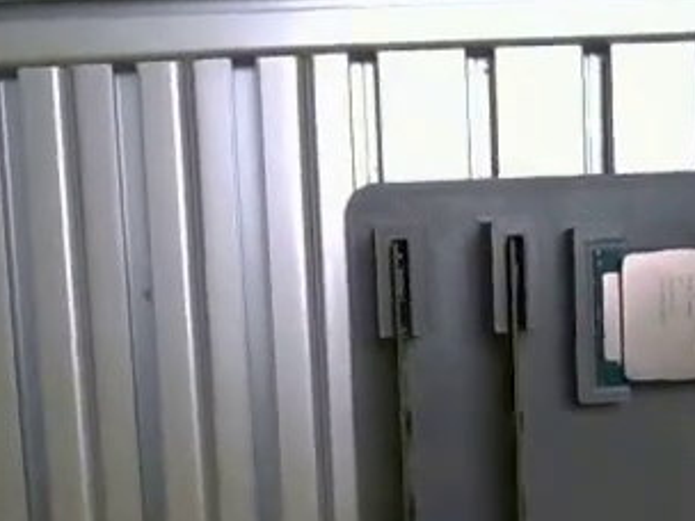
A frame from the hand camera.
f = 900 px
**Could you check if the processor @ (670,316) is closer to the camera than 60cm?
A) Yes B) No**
A

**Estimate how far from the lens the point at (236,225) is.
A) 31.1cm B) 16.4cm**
A

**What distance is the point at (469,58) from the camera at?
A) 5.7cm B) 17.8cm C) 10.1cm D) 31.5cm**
D

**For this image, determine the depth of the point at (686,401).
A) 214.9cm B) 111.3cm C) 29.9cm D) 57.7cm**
C

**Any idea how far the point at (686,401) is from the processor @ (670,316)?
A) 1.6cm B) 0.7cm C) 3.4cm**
C

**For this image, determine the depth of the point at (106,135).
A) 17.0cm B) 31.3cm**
B

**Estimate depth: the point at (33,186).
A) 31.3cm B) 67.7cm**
A

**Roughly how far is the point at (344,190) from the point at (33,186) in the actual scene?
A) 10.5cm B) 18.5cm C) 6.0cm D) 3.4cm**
A

